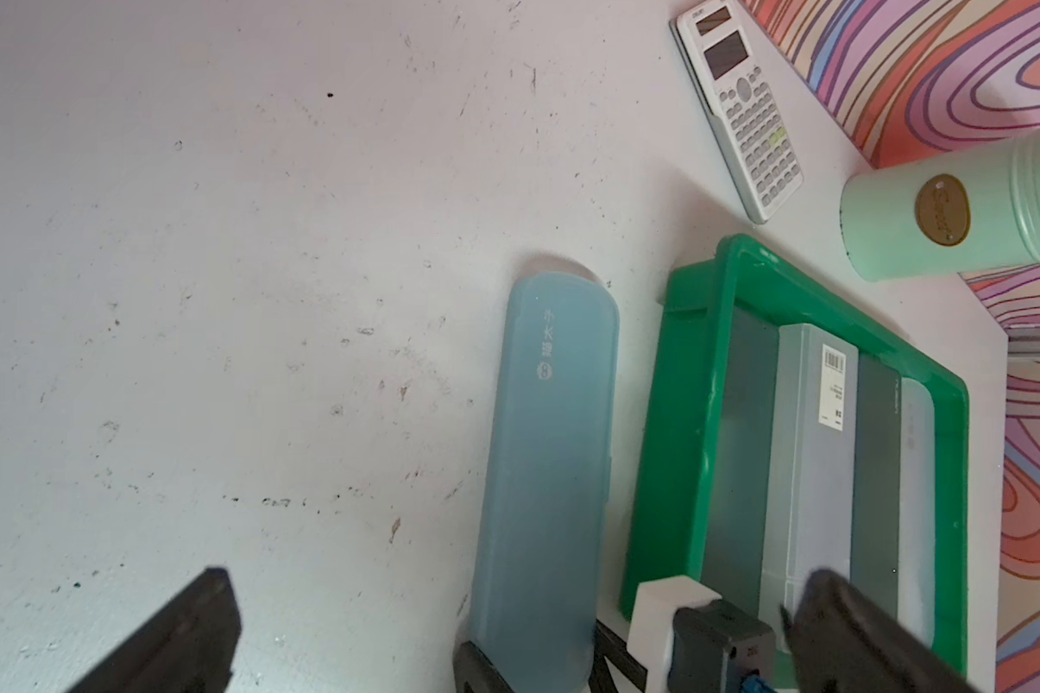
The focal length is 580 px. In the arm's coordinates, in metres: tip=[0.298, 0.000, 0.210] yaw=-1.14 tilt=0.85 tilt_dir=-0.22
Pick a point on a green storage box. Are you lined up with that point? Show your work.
Green storage box: at (670, 439)
Where the gripper would land if lowered vertically: (258, 465)
Error right in the picture ≈ 0.235 m
Error up in the picture ≈ 0.000 m
Picture right, in the arm's axes = (cos(yaw), sin(yaw)) = (cos(-1.14), sin(-1.14)) = (0.418, -0.909)
Picture up, in the arm's axes = (-sin(yaw), cos(yaw)) = (0.909, 0.418)
Move = error right × picture right + error up × picture up = 0.235 × (0.418, -0.909) + 0.000 × (0.909, 0.418) = (0.098, -0.214) m
Goal = tip + move = (0.298, 0.000) + (0.098, -0.214) = (0.396, -0.214) m
Distance to move = √(0.098² + (-0.214)²) = 0.235 m
Lined up (within 0.02 m)? 0.235 ≥ 0.02, so no
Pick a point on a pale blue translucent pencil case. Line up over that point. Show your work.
Pale blue translucent pencil case: at (548, 474)
Where the gripper would land if lowered vertically: (258, 465)
Error right in the picture ≈ 0.150 m
Error up in the picture ≈ -0.014 m
Picture right, in the arm's axes = (cos(yaw), sin(yaw)) = (cos(-1.14), sin(-1.14)) = (0.418, -0.909)
Picture up, in the arm's axes = (-sin(yaw), cos(yaw)) = (0.909, 0.418)
Move = error right × picture right + error up × picture up = 0.150 × (0.418, -0.909) + (-0.014) × (0.909, 0.418) = (0.050, -0.142) m
Goal = tip + move = (0.298, 0.000) + (0.050, -0.142) = (0.348, -0.142) m
Distance to move = √(0.050² + (-0.142)²) = 0.151 m
Lined up already (within 0.02 m)? 0.151 ≥ 0.02, so no
